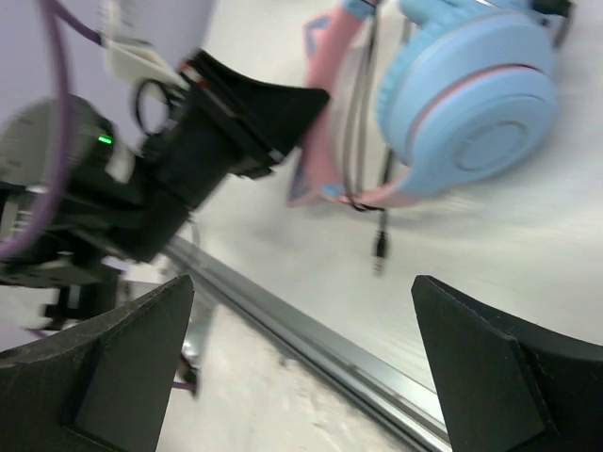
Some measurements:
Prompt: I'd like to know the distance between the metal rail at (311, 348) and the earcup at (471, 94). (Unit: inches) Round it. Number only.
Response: 9

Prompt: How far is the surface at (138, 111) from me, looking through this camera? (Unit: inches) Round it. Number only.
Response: 10

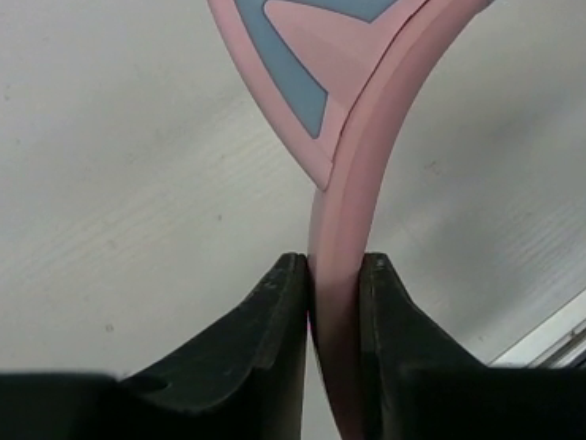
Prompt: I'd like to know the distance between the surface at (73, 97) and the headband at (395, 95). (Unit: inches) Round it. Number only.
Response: 11

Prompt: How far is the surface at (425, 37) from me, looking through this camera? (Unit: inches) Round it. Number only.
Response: 5

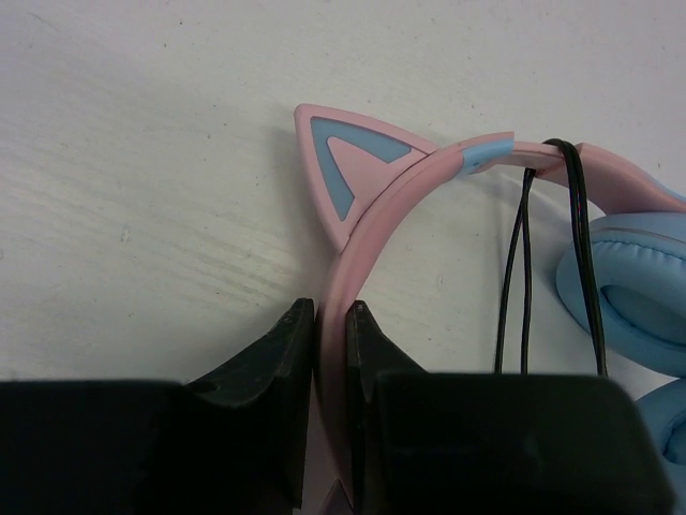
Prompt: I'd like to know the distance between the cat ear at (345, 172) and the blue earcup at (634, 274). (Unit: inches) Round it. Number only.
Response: 5

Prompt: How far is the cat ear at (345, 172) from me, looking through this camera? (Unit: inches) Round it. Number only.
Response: 5

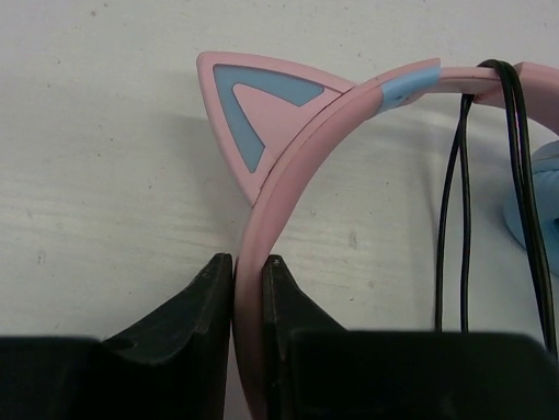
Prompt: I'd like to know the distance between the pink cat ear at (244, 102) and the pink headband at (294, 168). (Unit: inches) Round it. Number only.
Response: 1

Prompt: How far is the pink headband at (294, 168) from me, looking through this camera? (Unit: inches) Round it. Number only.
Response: 5

